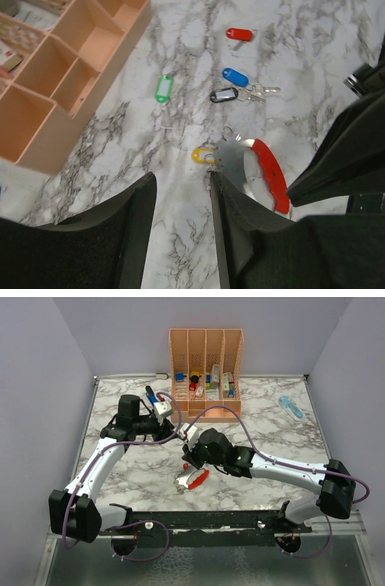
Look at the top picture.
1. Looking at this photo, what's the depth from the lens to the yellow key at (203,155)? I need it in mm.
The depth is 362 mm.
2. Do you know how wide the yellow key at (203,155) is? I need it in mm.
Somewhere near 33 mm.
